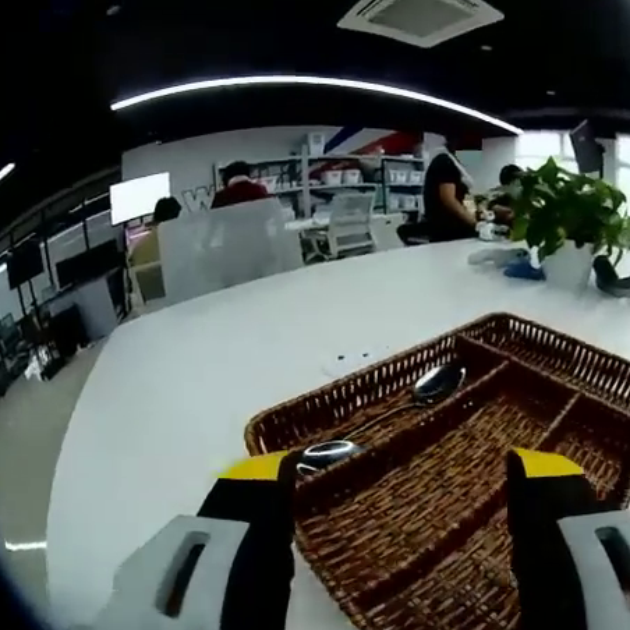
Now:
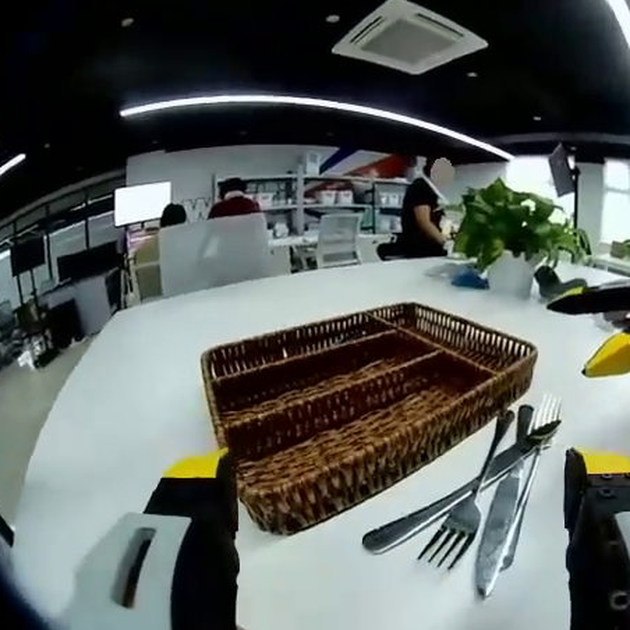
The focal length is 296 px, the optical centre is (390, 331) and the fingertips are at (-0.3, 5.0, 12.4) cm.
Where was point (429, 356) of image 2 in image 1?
[570, 403]
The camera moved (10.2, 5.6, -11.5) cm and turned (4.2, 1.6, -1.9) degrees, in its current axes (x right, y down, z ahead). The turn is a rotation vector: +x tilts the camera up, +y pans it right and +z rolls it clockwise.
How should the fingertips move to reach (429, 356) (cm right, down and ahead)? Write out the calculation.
Match in image 1: (570, 403)
Lens distortion: too large to triangulate
Depth: about 32.5 cm
Right of the camera = (x - centre x) * depth / focal length = (429 - 390) * 32.5 / 296 = 4.3 cm
Down from the camera = (y - centre y) * depth / focal length = (356 - 331) * 32.5 / 296 = 2.7 cm
From the fingertips = (right, down, depth) - fingertips = (4.3, 2.7, 32.5) - (-0.3, 5.0, 12.4) = (4.6, -2.3, 20.1) cm
Is that point where the fingertips would close? no
